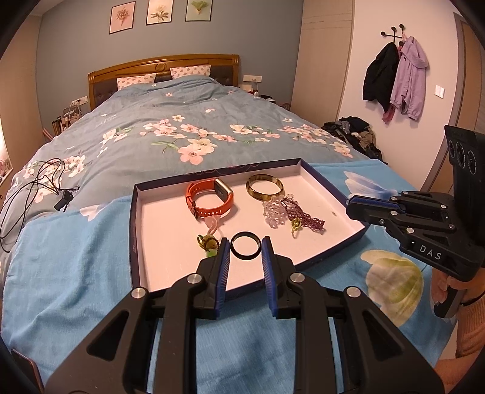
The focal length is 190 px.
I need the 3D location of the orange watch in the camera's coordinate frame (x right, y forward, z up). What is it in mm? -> (-30, 261, 6)
